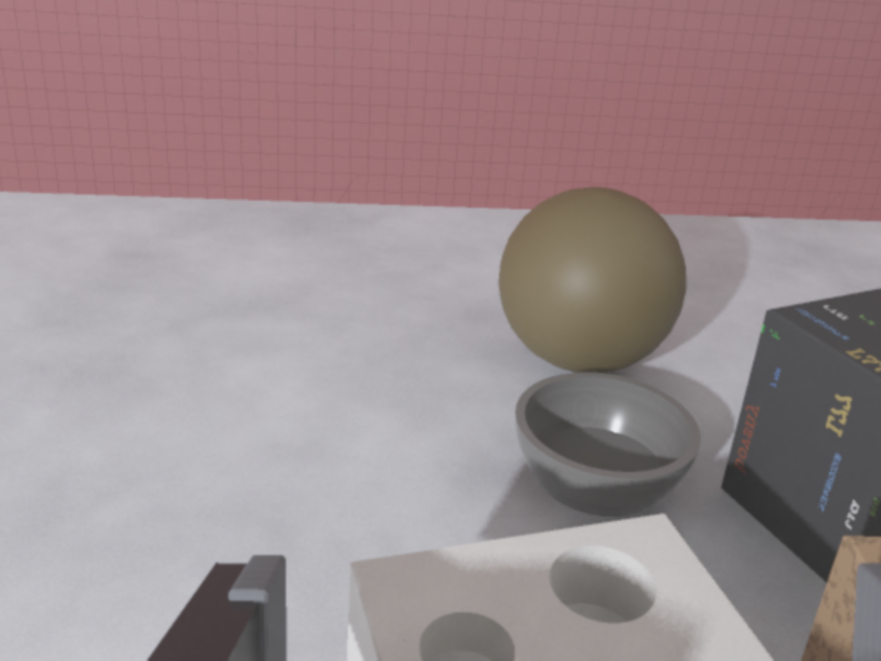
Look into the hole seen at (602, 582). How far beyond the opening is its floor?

15 millimeters

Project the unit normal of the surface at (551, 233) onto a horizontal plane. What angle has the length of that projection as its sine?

48°

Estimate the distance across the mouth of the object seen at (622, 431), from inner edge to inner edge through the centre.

50 millimeters

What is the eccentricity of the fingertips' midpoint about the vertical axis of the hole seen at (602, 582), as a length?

21 millimeters

